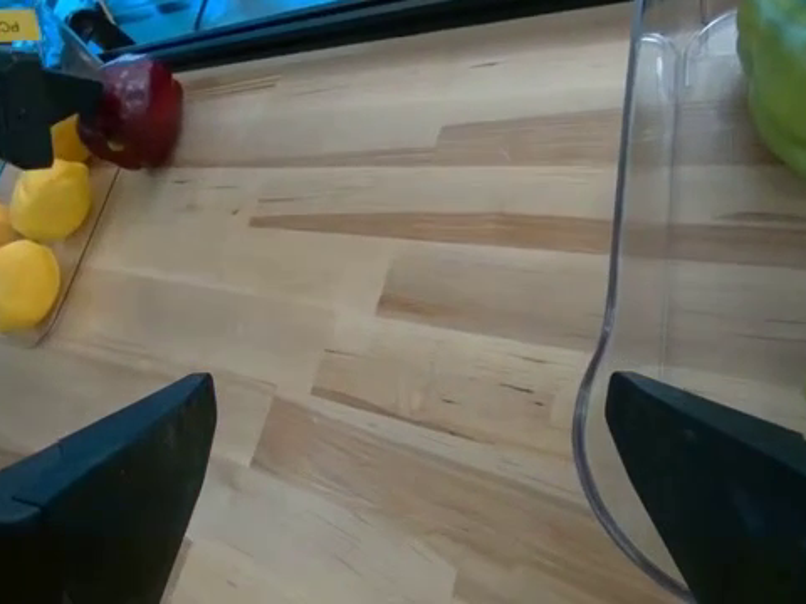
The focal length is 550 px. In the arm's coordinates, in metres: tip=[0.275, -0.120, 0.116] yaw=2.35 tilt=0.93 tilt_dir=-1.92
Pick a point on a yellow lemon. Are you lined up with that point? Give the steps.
Yellow lemon: at (15, 284)
Spot straight below the gripper: (563, 476)
Error right in the image: about -0.352 m
Error up in the image: about 0.151 m
Image right, in the arm's axes = (cos(yaw), sin(yaw)) = (cos(2.35), sin(2.35)) = (-0.703, 0.711)
Image up, in the arm's axes = (-sin(yaw), cos(yaw)) = (-0.711, -0.703)
Move = error right * image right + error up * image up = -0.352 * (-0.703, 0.711) + 0.151 * (-0.711, -0.703) = (0.140, -0.356) m
Target = tip + move = (0.275, -0.120) + (0.140, -0.356) = (0.415, -0.476) m
Distance to move = sqrt(0.140^2 + (-0.356)^2) = 0.383 m
Lined up (within 0.02 m)? 0.383 >= 0.02, so no
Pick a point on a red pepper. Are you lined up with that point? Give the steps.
Red pepper: at (128, 135)
Spot straight below the gripper: (563, 476)
Error right in the image: about -0.250 m
Error up in the image: about 0.242 m
Image right, in the arm's axes = (cos(yaw), sin(yaw)) = (cos(2.35), sin(2.35)) = (-0.703, 0.711)
Image up, in the arm's axes = (-sin(yaw), cos(yaw)) = (-0.711, -0.703)
Move = error right * image right + error up * image up = -0.250 * (-0.703, 0.711) + 0.242 * (-0.711, -0.703) = (0.004, -0.348) m
Target = tip + move = (0.275, -0.120) + (0.004, -0.348) = (0.279, -0.468) m
Distance to move = sqrt(0.004^2 + (-0.348)^2) = 0.348 m
Lined up (within 0.02 m)? 0.348 >= 0.02, so no
